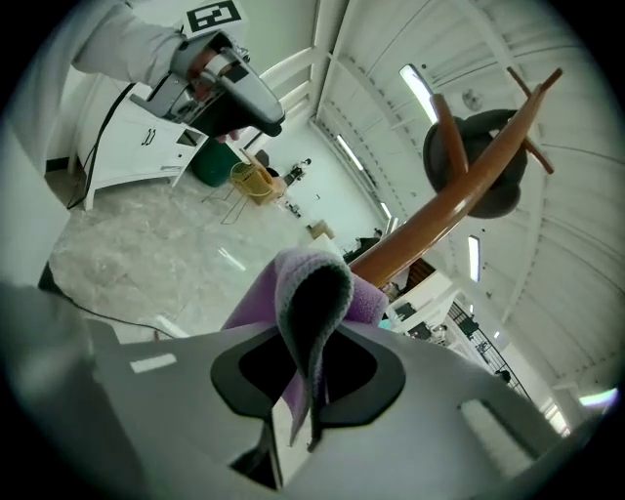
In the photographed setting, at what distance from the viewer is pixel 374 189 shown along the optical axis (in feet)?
13.895

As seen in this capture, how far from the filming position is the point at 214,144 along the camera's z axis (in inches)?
61.30

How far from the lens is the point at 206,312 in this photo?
2.791 ft

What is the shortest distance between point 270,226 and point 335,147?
3.275 meters

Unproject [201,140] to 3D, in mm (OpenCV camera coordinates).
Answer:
(-1129, -1064, 1092)

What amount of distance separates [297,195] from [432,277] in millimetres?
4649

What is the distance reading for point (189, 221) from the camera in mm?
1256

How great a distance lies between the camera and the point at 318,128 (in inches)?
151.58

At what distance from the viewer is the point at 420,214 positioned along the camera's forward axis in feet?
0.347

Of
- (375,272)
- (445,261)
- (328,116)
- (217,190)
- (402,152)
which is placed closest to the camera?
(375,272)

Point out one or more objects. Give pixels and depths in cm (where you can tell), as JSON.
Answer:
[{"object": "pole", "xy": [439, 220], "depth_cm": 9.8}, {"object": "cloth", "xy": [312, 284]}]

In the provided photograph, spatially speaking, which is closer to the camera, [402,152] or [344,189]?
[402,152]

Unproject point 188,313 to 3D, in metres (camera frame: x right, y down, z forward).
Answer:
(-0.801, 0.448, 0.733)

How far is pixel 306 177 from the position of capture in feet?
14.221

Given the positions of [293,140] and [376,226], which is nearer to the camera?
[293,140]

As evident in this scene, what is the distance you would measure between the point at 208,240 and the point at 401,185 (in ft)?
12.965

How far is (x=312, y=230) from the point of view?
454.4cm

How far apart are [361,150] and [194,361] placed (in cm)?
441.1
